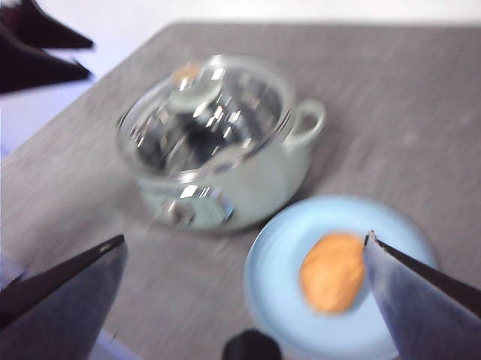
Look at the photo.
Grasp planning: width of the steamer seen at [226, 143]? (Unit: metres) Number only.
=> 0.226
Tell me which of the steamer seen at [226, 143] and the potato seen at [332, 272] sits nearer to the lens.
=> potato
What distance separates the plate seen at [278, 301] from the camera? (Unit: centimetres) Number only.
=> 38.4
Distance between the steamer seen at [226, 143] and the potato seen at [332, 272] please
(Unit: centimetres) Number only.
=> 28.1
